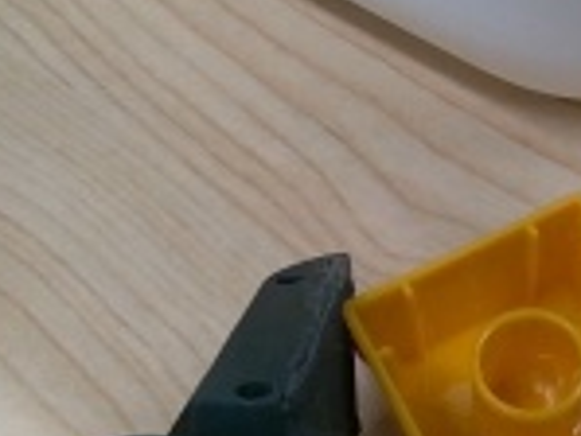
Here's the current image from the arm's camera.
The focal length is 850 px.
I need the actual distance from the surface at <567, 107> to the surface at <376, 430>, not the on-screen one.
6.4 cm

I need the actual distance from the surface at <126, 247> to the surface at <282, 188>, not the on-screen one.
2.5 cm

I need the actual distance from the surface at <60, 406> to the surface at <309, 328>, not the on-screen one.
5.3 cm

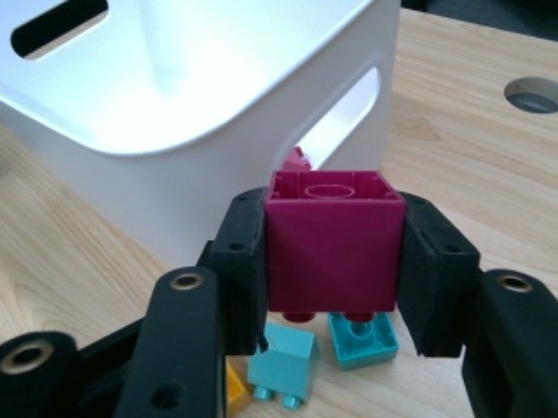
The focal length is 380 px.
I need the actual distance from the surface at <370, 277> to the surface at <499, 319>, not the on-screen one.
3.7 cm

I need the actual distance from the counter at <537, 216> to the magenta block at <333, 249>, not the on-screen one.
21.7 cm

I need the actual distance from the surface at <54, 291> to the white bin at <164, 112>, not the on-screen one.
18.5 cm

